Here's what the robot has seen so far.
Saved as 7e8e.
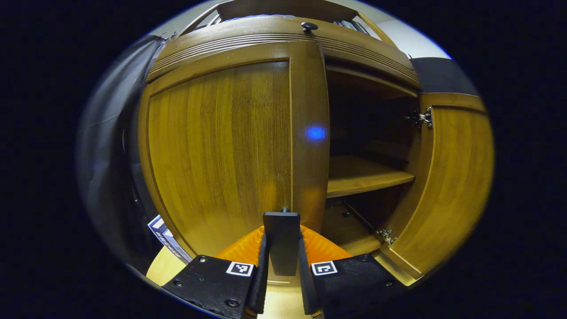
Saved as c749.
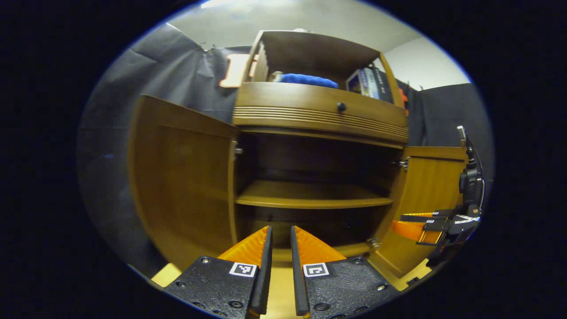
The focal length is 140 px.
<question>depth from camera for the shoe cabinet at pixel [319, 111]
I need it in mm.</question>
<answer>339</answer>
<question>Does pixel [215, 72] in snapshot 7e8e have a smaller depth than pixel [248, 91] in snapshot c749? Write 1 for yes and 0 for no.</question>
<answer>1</answer>
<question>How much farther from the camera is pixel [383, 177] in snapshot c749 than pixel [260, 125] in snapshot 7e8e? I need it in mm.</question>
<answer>320</answer>
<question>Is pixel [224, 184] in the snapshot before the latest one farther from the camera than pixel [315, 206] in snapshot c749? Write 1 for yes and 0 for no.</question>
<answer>0</answer>
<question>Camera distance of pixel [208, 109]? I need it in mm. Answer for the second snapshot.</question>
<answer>668</answer>
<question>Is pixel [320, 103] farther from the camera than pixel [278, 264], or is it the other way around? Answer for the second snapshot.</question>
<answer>pixel [278, 264]</answer>
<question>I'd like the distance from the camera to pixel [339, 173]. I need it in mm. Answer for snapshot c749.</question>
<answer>671</answer>
